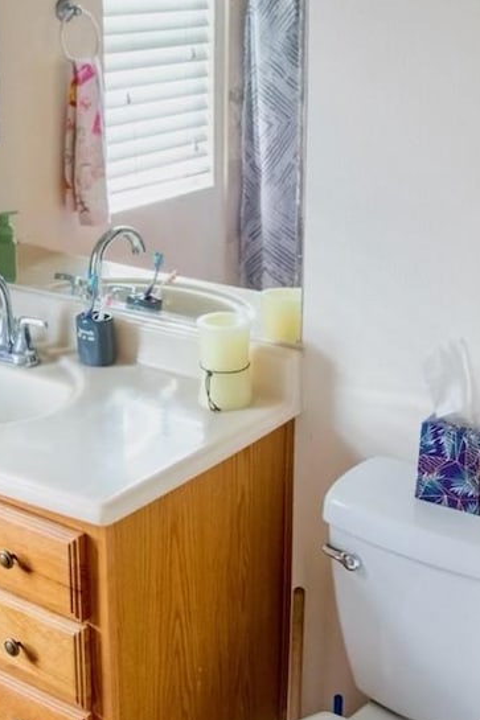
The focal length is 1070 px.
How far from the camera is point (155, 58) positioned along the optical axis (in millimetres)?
2001

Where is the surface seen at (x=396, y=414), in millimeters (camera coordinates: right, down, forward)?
(270, 93, 1887)

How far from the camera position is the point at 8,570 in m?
1.78

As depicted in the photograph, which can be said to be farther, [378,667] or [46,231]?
[46,231]

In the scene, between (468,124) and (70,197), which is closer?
(468,124)

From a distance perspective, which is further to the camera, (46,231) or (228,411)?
(46,231)

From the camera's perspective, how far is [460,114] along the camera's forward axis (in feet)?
5.51

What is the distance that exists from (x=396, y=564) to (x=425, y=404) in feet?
0.94

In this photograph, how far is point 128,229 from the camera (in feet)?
6.98

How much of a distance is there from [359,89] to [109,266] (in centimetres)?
67

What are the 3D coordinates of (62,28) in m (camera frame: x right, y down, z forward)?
(-0.36, -0.67, 2.11)

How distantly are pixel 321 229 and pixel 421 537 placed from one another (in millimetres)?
556

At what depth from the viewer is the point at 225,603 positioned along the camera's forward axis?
1.93 metres

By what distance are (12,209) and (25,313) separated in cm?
23

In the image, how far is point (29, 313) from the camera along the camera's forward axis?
2.32m

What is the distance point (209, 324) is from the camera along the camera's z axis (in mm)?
1915

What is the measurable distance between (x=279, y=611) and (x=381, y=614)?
0.39m

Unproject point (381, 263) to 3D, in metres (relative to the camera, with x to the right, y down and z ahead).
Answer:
(0.24, -0.16, 1.83)

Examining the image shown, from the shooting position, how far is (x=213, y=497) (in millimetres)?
1839

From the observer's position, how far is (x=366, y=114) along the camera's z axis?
1771 mm

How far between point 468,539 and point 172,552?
0.47 meters
